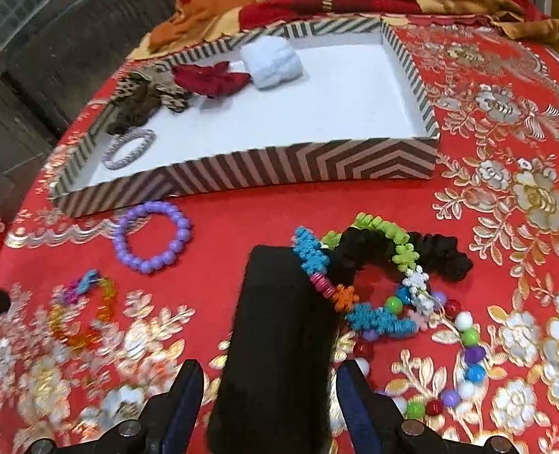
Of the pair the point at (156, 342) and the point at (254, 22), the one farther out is the point at (254, 22).
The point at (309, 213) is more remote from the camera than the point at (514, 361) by 8 cm.
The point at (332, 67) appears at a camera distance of 29 cm.
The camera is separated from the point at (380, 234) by 15 cm.
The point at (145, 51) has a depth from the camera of 52 cm.
